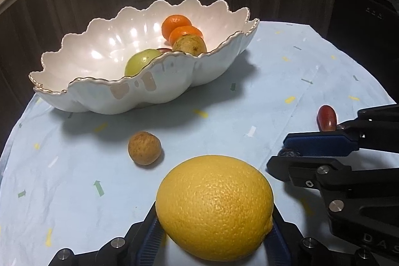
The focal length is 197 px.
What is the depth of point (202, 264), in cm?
10.2
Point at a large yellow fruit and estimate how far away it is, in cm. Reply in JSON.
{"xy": [214, 207], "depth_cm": 7.4}
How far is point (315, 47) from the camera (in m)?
0.277
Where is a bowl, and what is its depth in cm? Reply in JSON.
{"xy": [183, 78], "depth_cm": 14.0}
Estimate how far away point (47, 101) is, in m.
0.126
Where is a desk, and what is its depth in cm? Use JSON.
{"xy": [248, 104], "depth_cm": 18.7}
